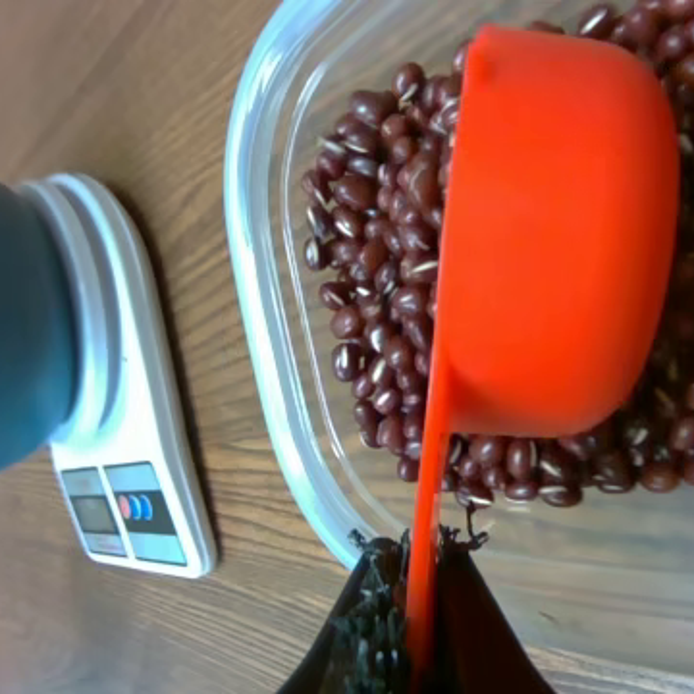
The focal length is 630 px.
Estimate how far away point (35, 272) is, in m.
0.272
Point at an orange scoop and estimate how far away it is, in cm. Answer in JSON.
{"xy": [560, 224], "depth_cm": 8.5}
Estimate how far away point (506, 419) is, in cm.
9.4
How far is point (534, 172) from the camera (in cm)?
8.5
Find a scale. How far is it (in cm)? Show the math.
Location: (122, 461)
Endpoints: (57, 174), (150, 572)
Size in the image = sqrt((150 - 57)^2 + (572 - 174)^2) = 409 px
Actual size ≈ 21.5 cm
Depth = focal length * actual size / size in the image = 630 * 21.5 / 409 = 33.1 cm
